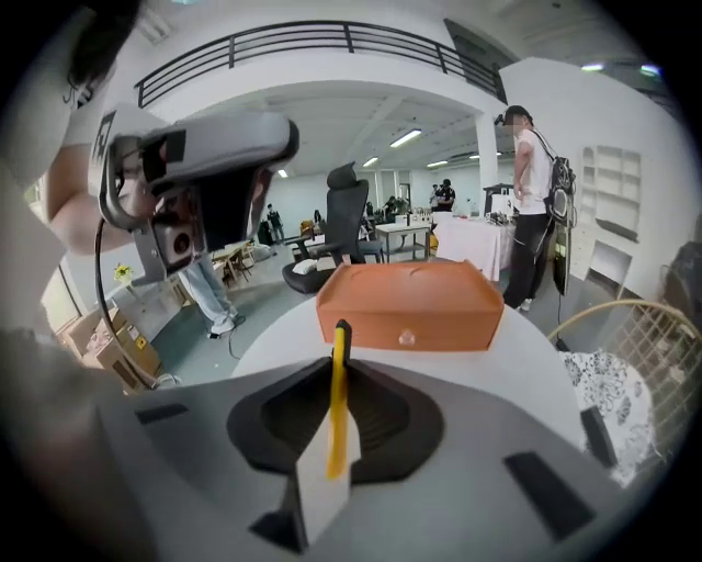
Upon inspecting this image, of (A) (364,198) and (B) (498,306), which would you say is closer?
(B) (498,306)

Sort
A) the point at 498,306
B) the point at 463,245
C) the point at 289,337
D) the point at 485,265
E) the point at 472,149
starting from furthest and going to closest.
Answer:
the point at 472,149 > the point at 463,245 > the point at 485,265 > the point at 289,337 > the point at 498,306

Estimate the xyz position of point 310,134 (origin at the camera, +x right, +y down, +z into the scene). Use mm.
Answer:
(-755, -3224, 2905)

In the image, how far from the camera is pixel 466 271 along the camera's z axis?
234 mm

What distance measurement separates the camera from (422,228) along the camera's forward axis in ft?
6.804

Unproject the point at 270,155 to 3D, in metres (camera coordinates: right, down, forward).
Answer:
(-0.039, -0.066, 0.070)

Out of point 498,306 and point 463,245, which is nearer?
point 498,306

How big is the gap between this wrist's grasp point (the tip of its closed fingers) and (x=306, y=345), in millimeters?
170

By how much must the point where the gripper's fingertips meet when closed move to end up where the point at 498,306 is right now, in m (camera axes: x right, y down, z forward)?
(0.184, -0.023, 0.044)

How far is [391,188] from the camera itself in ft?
17.952

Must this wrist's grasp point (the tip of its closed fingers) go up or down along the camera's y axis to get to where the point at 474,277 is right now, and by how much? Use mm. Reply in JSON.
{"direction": "up", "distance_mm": 59}

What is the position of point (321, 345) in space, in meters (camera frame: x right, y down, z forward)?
(-0.037, 0.103, 0.254)

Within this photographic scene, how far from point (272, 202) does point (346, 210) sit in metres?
5.368

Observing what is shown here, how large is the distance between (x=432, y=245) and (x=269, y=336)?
10.852 feet

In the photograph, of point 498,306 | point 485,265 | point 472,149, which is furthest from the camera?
point 472,149

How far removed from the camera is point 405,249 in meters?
2.310

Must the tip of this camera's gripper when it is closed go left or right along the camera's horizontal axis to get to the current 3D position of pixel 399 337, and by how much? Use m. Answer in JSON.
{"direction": "right", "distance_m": 0.079}

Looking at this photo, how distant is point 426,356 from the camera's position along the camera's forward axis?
199 millimetres

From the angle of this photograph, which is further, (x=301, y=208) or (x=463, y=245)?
(x=301, y=208)

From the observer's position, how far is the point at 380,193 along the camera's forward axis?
5.534m

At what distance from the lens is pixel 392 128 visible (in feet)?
9.555

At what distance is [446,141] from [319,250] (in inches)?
207.59

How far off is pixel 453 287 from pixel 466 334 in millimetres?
68

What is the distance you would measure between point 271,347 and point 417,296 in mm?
246

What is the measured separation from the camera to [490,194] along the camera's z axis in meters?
1.685

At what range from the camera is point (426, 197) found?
547.6cm

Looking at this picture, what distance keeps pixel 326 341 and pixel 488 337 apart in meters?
0.233
